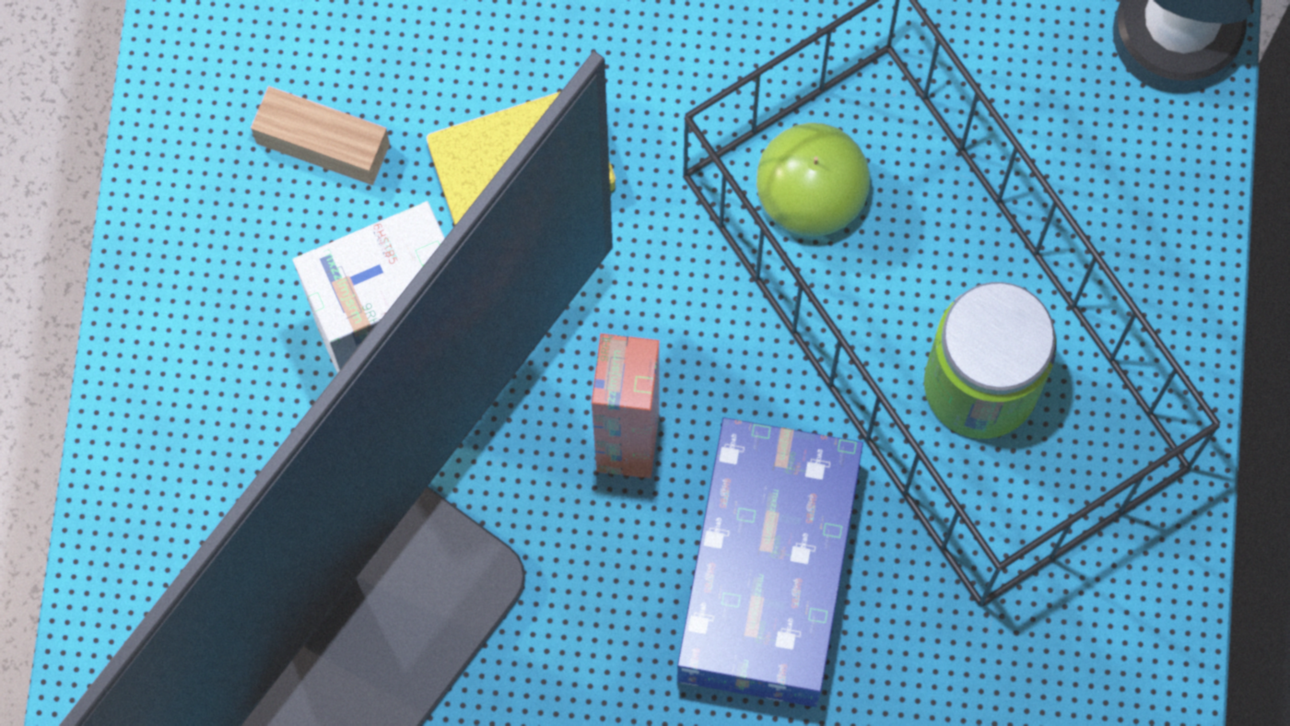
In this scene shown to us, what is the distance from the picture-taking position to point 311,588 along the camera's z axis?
210.0cm

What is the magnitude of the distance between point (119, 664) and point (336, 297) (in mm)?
412

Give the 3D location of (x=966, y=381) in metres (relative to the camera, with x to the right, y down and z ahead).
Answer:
(0.209, 0.012, 2.199)

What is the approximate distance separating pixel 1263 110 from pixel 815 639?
0.938m

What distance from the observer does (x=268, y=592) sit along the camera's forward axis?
2.002 metres

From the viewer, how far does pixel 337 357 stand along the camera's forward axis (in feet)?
7.184

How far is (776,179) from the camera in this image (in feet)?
7.532

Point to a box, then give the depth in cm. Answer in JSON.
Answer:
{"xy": [769, 562], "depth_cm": 222.6}

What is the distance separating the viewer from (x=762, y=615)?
7.275 ft

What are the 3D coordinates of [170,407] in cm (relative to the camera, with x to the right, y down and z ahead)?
(-32.6, 3.1, 232.1)

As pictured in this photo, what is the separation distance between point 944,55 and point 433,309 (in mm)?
604

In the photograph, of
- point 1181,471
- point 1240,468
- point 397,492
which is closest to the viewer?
point 397,492

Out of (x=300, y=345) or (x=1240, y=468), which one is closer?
(x=300, y=345)

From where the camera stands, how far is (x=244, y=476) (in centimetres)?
230.9

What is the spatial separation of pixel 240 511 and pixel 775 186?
0.593 metres

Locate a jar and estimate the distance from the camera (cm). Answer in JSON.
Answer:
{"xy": [990, 359], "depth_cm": 219.4}

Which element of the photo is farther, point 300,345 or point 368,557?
point 300,345

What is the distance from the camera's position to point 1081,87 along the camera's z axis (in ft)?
7.803

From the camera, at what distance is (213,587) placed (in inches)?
73.75
